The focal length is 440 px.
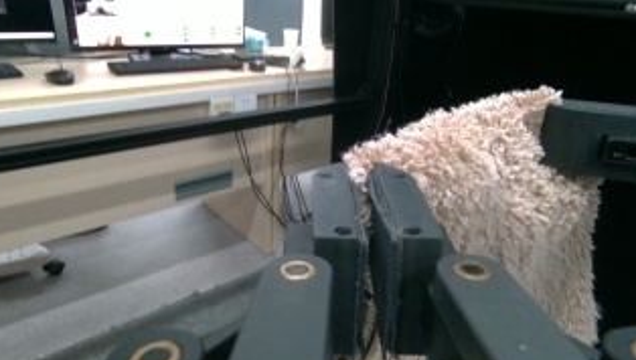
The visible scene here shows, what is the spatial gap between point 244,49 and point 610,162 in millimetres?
1748

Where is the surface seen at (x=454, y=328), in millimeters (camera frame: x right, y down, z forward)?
(19, 21, 63)

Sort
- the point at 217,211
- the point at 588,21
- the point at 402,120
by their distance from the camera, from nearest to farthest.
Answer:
the point at 588,21, the point at 402,120, the point at 217,211

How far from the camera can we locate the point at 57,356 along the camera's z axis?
4.054 ft

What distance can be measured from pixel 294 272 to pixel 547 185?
0.128 m

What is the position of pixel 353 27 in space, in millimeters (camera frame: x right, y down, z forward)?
(103, -447, 1276)

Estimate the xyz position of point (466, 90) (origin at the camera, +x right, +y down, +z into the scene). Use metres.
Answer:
(0.452, -0.274, 1.334)

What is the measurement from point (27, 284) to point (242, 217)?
0.801 metres

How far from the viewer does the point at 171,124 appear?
981 millimetres

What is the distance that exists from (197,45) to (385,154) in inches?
63.57

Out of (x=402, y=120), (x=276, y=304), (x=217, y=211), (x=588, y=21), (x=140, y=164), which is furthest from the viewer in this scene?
(x=217, y=211)

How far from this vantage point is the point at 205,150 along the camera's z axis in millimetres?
1433

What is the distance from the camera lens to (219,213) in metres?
2.003

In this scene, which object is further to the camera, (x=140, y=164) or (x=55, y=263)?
(x=55, y=263)

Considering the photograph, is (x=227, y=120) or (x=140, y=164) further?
(x=140, y=164)

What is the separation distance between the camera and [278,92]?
4.885 ft

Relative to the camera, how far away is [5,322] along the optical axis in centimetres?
133.5

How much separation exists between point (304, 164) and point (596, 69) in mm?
1008

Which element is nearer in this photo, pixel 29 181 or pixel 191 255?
pixel 29 181

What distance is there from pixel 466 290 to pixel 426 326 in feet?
0.059

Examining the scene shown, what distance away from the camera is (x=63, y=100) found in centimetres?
109.1

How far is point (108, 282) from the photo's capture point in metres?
1.540

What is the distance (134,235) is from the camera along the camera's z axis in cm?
181.4
